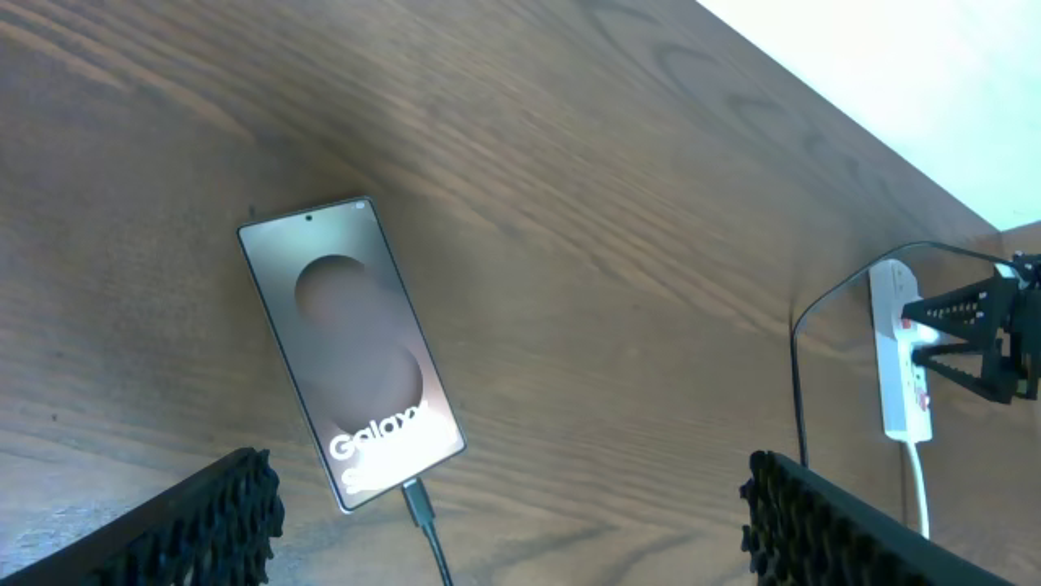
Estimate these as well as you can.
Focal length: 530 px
(1) If this photo were flipped top to bottom, would the phone appear to the right or left of the white adapter block located at <901, 334>?
Solution: left
(2) To focus on the phone instead of the white adapter block located at <901, 334>, should a photographer set the lens nearer or farther?
Solution: nearer
(3) If this photo were mirrored left-to-right, would the phone appear on the left or right of the white adapter block located at <901, 334>?
Solution: right
